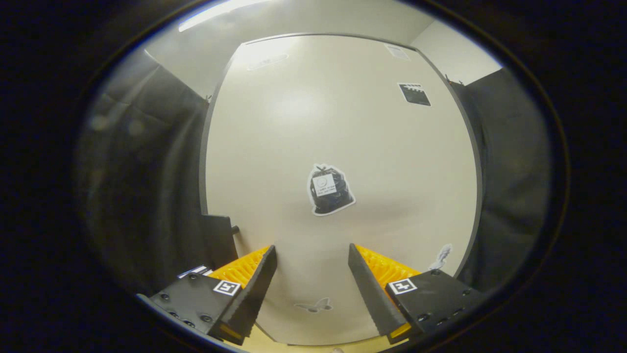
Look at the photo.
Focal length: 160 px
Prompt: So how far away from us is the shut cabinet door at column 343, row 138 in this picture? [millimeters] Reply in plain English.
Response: From where the picture was taken, the shut cabinet door at column 343, row 138 is about 156 mm away.

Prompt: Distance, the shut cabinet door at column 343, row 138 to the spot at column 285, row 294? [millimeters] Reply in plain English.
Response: Measured point to point, the shut cabinet door at column 343, row 138 and the spot at column 285, row 294 are 217 mm apart.

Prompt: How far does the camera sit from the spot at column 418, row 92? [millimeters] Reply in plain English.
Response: The distance from the camera to the spot at column 418, row 92 is 154 mm.

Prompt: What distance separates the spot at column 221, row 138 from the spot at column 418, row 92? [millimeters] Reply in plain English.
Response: Taking depth into account, the spot at column 221, row 138 and the spot at column 418, row 92 are 273 mm apart.

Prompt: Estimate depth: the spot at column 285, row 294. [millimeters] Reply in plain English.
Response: The camera depth at the spot at column 285, row 294 is 145 mm.

